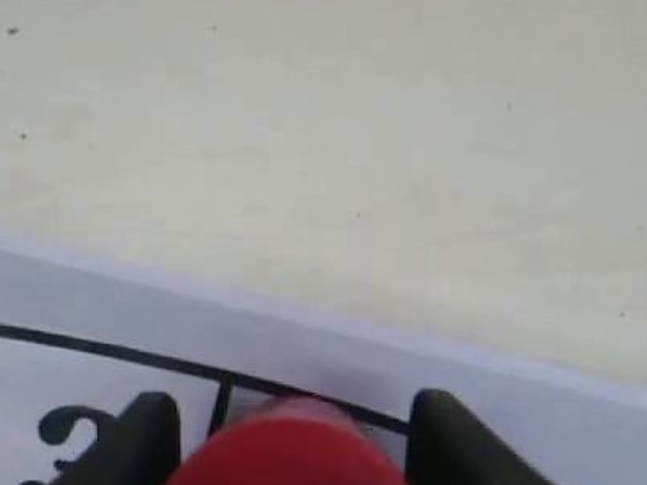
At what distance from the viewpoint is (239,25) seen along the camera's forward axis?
6.12 inches

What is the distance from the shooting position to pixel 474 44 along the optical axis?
0.156 meters

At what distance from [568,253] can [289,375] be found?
0.182ft

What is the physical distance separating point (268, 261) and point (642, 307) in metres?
0.068

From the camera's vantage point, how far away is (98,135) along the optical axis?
0.152 meters

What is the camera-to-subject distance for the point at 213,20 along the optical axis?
156 mm

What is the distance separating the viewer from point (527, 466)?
3.72 inches

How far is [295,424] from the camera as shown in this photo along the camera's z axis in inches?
3.68

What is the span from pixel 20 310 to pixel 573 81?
11.2 cm

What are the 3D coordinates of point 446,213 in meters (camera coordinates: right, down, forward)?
(0.023, -0.005, 0.151)

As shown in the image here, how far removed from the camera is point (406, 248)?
0.491 feet

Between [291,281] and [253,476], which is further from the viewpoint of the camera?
[291,281]

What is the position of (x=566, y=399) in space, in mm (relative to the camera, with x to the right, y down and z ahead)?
(43, 28, 146)

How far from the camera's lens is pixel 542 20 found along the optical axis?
0.514ft

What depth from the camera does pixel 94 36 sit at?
155 millimetres

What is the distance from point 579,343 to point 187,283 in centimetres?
7.2

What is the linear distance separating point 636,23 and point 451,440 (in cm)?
9.7

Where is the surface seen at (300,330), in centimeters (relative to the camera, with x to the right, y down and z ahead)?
(-0.4, 1.6, 14.7)

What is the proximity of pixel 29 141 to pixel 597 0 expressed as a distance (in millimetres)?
111

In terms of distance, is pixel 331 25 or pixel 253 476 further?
pixel 331 25
